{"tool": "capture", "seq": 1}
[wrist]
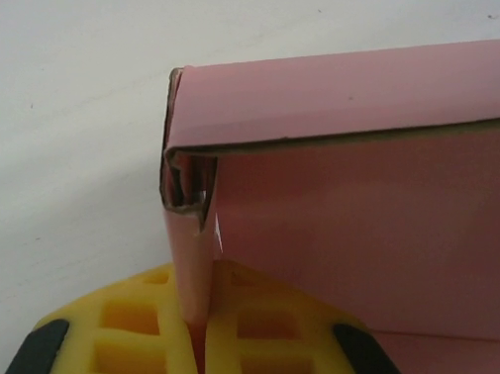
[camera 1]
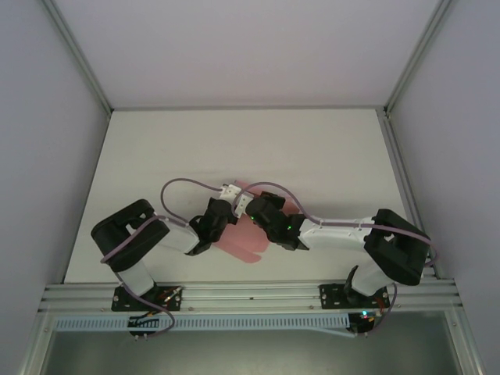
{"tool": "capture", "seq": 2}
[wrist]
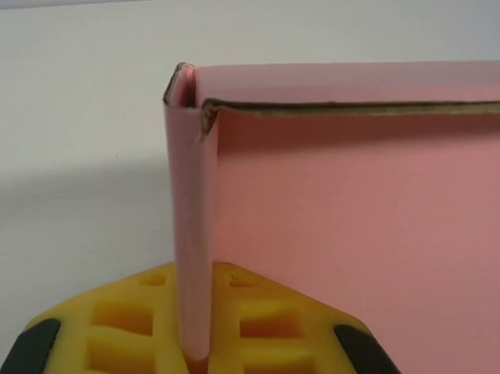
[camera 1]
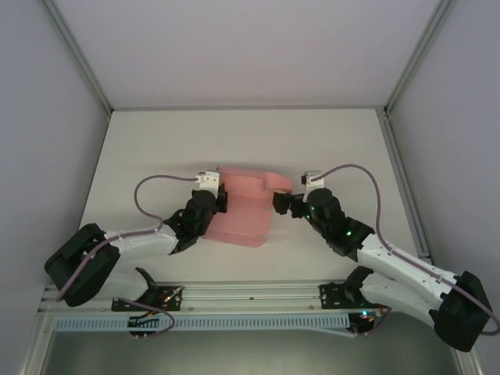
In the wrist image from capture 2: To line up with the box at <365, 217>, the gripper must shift right.
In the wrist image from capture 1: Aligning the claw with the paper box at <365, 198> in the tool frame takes 4.0 centimetres to the right and 1.4 centimetres up.
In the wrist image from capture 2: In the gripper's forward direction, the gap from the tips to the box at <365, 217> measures 2.6 centimetres.
